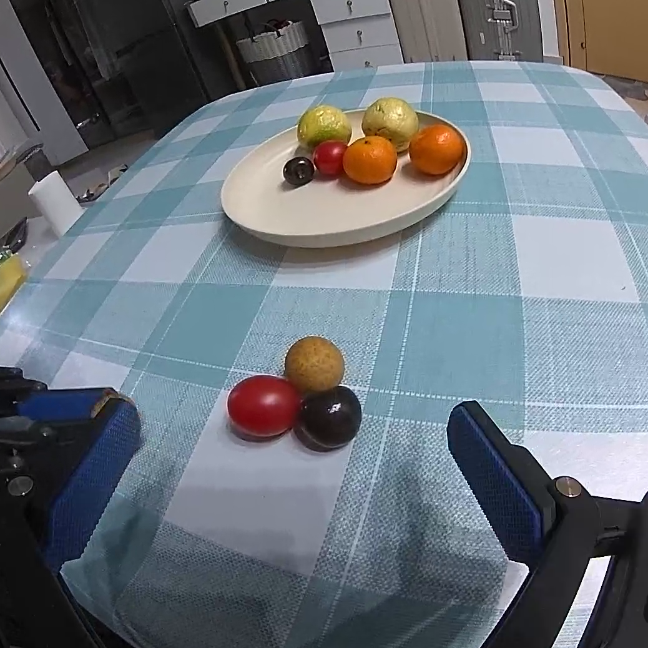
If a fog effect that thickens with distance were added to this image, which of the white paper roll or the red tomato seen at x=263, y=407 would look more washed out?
the white paper roll
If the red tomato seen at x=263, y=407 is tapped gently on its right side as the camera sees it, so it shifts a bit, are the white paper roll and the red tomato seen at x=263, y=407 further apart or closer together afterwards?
closer together
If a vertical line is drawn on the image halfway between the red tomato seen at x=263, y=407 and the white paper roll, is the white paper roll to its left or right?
left
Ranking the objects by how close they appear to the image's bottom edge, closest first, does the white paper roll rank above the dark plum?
no
